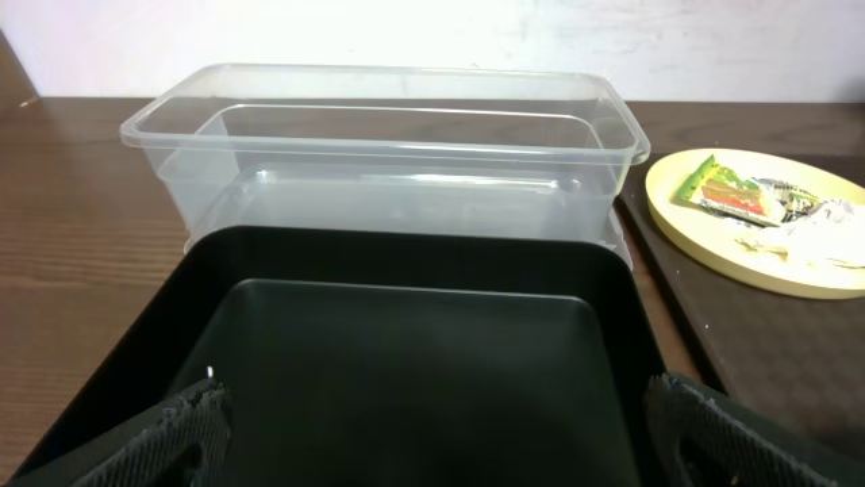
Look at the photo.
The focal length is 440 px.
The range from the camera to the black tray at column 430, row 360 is 255 millimetres.
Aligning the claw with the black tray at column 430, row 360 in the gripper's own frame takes 3 millimetres left and 101 millimetres down.
